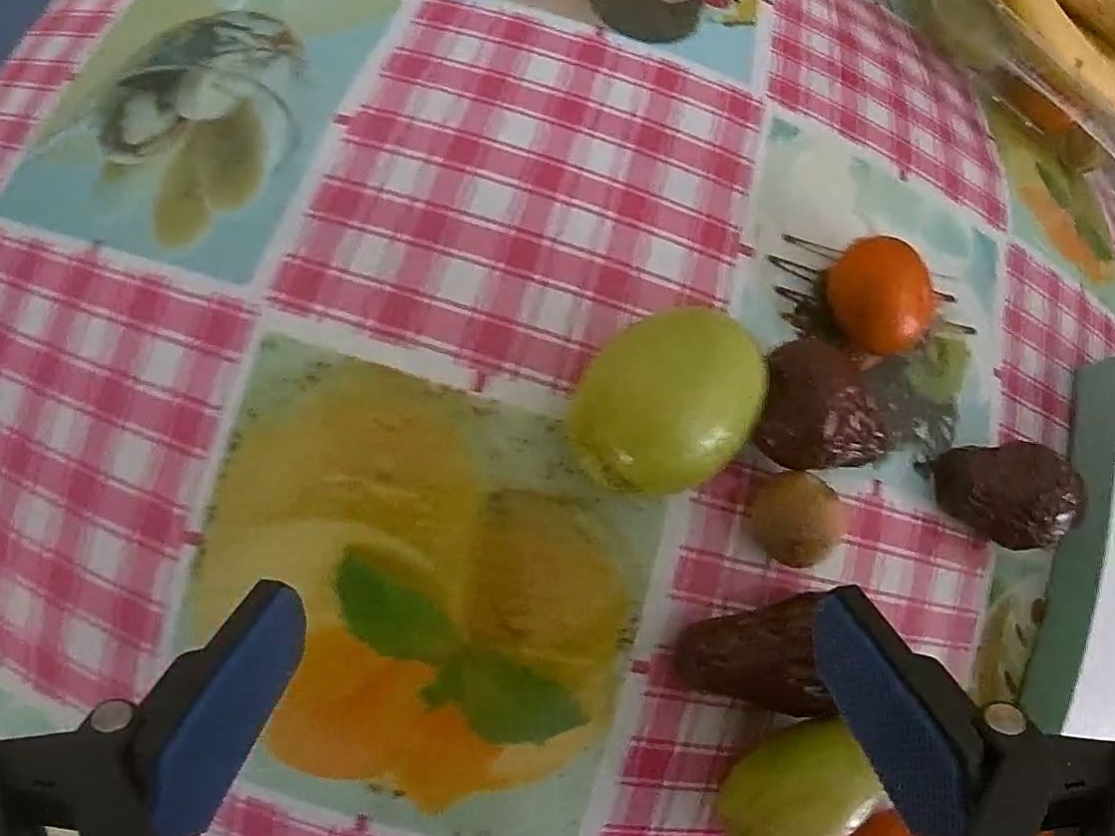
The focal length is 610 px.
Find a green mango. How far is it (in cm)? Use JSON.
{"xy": [668, 398], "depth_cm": 12.7}
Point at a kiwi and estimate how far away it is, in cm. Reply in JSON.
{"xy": [795, 518], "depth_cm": 14.3}
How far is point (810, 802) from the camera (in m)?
0.112
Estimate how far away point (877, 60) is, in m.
0.206
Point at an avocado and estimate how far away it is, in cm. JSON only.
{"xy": [754, 651], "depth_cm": 13.1}
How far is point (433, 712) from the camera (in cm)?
13.3
